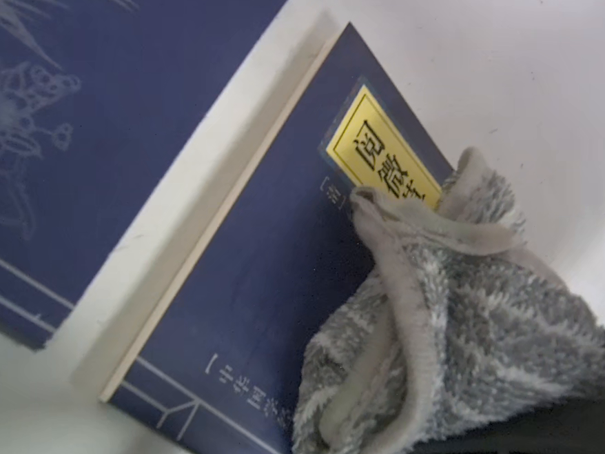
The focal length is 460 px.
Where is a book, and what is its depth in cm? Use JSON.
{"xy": [208, 376], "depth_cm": 11.4}
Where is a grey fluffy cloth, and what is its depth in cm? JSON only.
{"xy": [461, 341], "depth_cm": 11.3}
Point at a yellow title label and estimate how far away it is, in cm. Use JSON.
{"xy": [368, 149], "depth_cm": 15.5}
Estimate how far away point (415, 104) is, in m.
0.187
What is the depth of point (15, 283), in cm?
8.8
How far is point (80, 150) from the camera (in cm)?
9.7
